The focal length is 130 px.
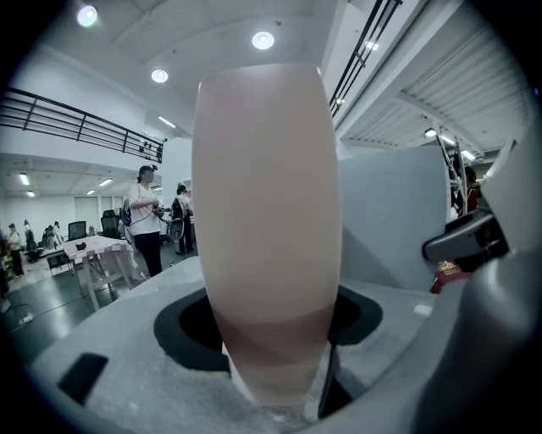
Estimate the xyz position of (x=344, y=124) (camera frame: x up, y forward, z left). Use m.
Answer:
(1.837, 2.117, -1.517)

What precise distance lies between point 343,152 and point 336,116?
2.623 feet

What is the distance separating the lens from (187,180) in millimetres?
3654

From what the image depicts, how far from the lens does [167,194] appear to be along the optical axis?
372.2 cm

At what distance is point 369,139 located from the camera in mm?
2737

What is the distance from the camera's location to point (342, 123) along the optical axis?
7.096 feet

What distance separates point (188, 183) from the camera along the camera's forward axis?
3657mm

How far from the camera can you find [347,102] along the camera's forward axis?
1660 millimetres

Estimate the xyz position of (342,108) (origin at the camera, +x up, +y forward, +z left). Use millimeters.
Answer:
(2015, 1873, -1387)

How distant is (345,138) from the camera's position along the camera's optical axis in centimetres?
245.4

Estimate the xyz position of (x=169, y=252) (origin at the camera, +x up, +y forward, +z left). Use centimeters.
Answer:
(-94.2, 251.4, 241.3)

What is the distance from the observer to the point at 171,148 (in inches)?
145.46

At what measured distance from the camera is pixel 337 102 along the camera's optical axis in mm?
2466
